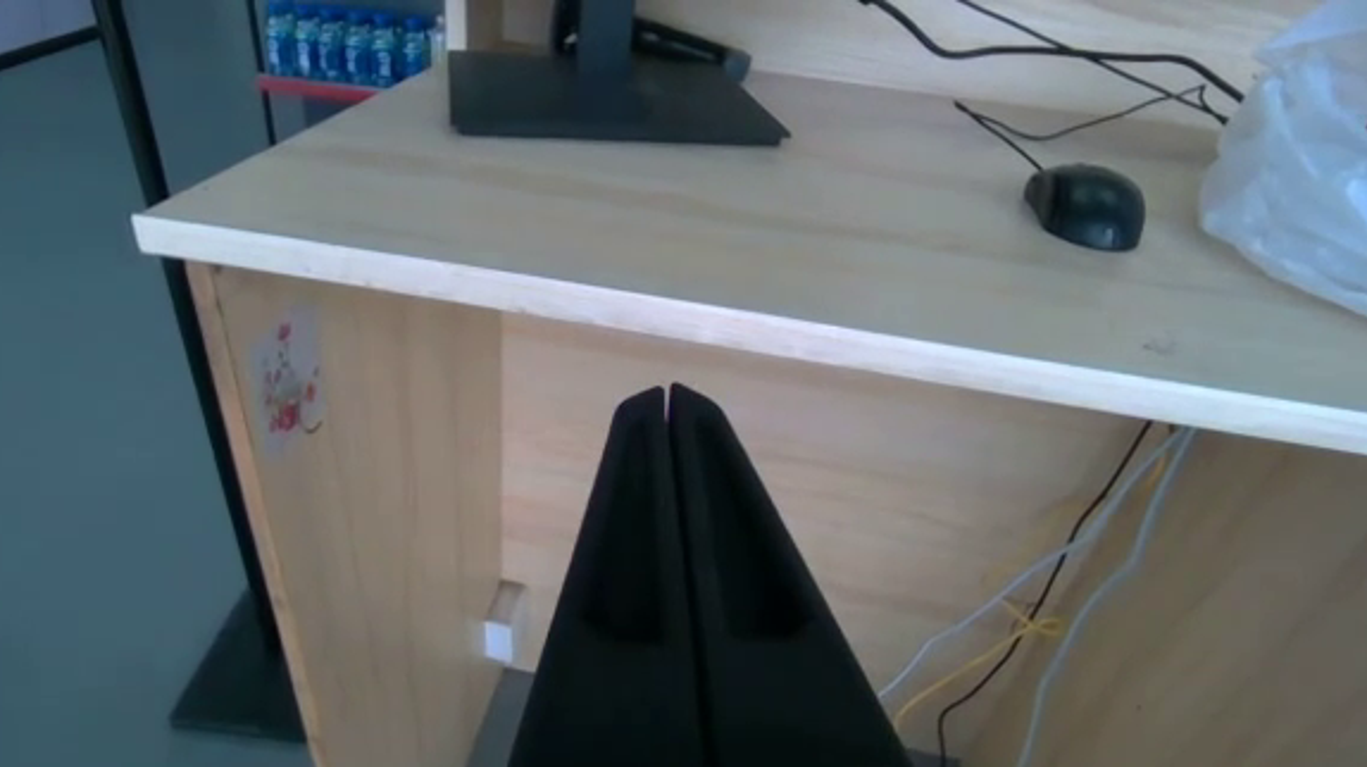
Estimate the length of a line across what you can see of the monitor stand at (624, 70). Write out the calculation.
True span: about 21.9 cm
Edges: (448, 65), (724, 74)
Span in pixels = sqrt((724 - 448)^2 + (74 - 65)^2) = 276 px
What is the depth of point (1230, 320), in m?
0.354
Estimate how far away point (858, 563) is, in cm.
100.4
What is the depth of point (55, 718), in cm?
114.7
